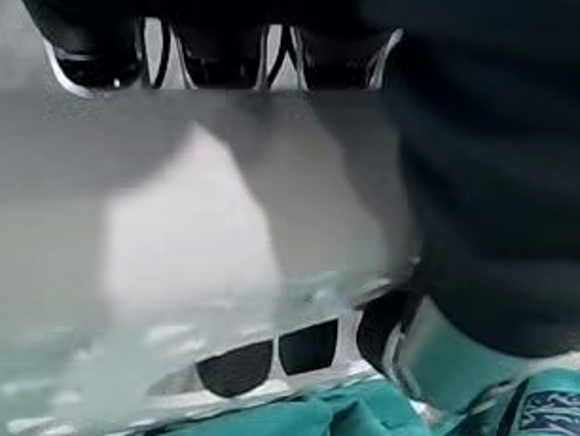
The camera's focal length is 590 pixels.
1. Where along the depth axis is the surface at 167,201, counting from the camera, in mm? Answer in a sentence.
Relative to the camera, the surface at 167,201 sits at a depth of 75 millimeters.
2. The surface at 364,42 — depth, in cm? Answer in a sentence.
The depth of the surface at 364,42 is 9.4 centimeters.
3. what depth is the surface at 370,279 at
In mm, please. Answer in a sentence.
The distance from the camera to the surface at 370,279 is 90 millimeters.
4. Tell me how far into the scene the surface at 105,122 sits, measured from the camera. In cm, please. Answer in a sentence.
Seen from the camera, the surface at 105,122 lies at a depth of 7.5 centimeters.
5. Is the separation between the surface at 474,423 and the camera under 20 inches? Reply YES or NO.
YES
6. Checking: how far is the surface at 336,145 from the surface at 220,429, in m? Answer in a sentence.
Going straight from the surface at 336,145 to the surface at 220,429 covers 0.088 meters.
